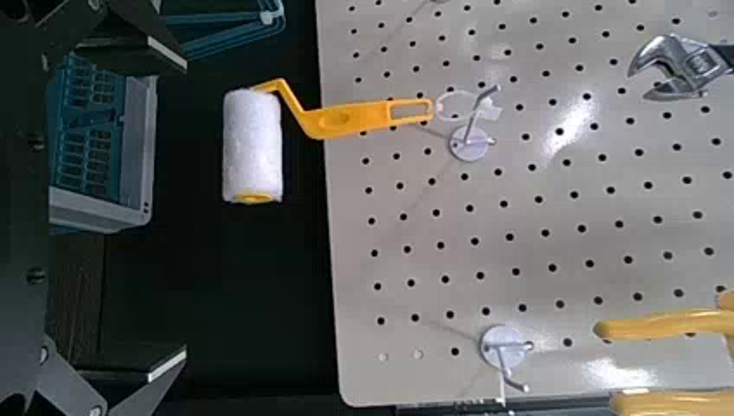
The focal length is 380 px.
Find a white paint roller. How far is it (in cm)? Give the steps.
Location: (253, 134)
Edges: (223, 146), (282, 147)
Size in the image = sqrt((282 - 223)^2 + (147 - 146)^2) = 59 px
Real size ≈ 4.2 cm
Depth = focal length * real size / size in the image = 380 * 4.2 / 59 = 27.1 cm
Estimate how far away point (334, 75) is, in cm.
38.2
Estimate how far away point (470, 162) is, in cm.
33.6
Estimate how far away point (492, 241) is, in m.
0.317
